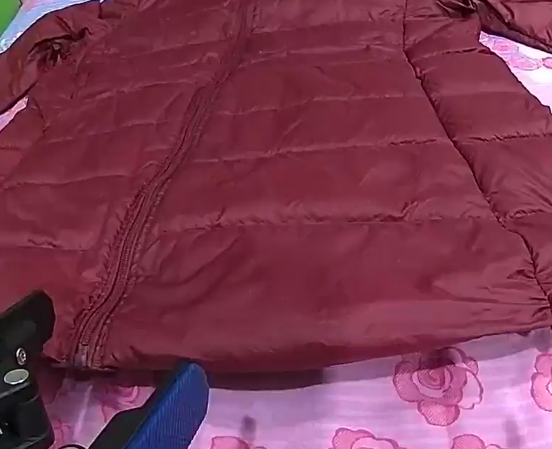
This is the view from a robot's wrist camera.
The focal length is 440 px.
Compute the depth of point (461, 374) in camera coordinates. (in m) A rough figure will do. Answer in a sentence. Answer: Looking through the camera, point (461, 374) is about 0.16 meters away.
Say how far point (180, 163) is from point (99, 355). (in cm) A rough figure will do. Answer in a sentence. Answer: The Euclidean distance from point (180, 163) to point (99, 355) measures 14 centimeters.
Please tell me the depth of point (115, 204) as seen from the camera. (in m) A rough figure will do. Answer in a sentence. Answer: From where the picture was taken, point (115, 204) is about 0.25 meters away.
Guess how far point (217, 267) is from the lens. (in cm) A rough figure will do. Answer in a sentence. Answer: Point (217, 267) appears at a camera distance of 19 centimeters.
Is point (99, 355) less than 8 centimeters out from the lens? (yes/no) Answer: no
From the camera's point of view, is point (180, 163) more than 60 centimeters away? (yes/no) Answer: no
